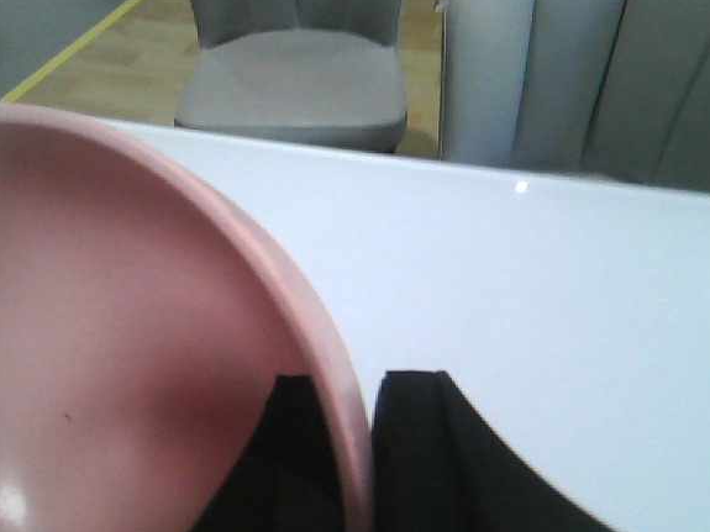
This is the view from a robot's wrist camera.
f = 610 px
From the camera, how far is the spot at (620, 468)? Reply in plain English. Somewhere near 0.361 m.
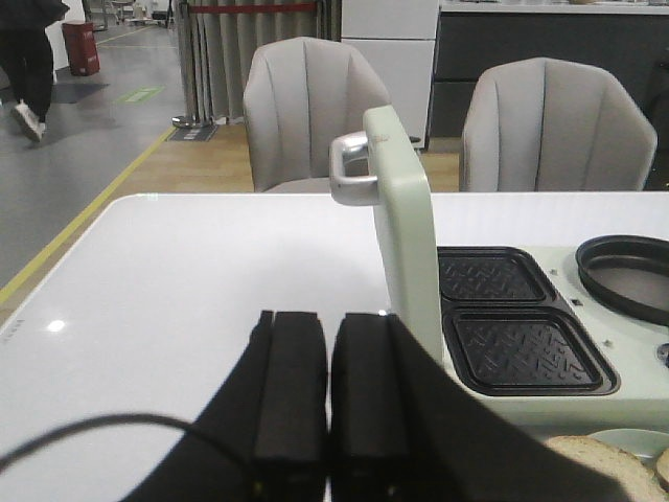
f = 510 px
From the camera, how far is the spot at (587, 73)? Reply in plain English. Somewhere near 1.335 m.
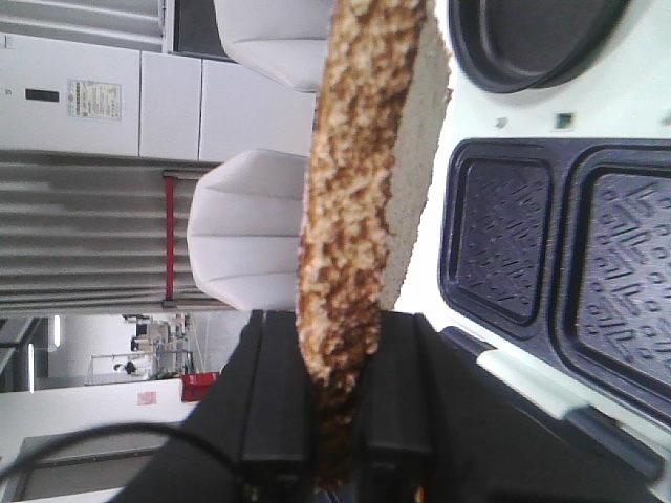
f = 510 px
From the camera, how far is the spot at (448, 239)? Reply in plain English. Somewhere near 0.424 m.
